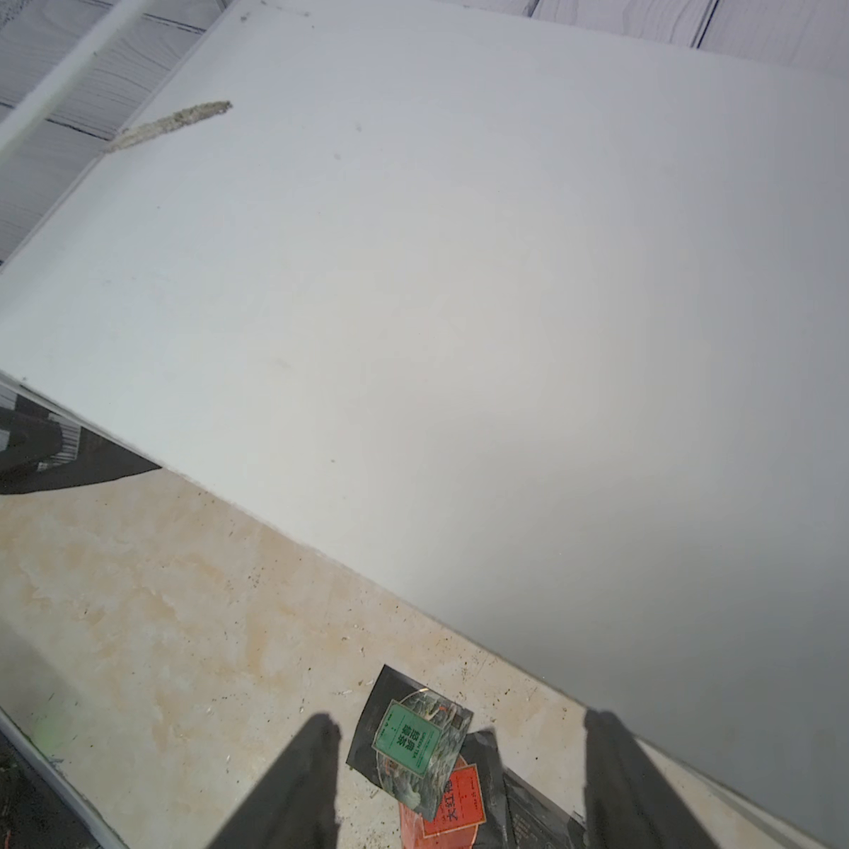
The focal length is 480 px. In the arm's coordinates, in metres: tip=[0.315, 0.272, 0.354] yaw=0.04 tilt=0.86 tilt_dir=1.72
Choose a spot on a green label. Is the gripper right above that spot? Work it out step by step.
Green label: pixel (405, 738)
Spot straight below the gripper: (471, 718)
Error right in the image ≈ -0.092 m
Error up in the image ≈ -0.043 m
Image right, in the arm's axes = (cos(yaw), sin(yaw)) = (cos(0.04), sin(0.04)) = (0.999, 0.040)
Image up, in the arm's axes = (-sin(yaw), cos(yaw)) = (-0.040, 0.999)
Move = error right × image right + error up × image up = -0.092 × (0.999, 0.040) + (-0.043) × (-0.040, 0.999) = (-0.090, -0.047) m
Goal = tip + move = (0.315, 0.272) + (-0.090, -0.047) = (0.225, 0.225) m
Distance to move = √((-0.090)² + (-0.047)²) = 0.102 m
Lined up (within 0.02 m)? 0.102 ≥ 0.02, so no
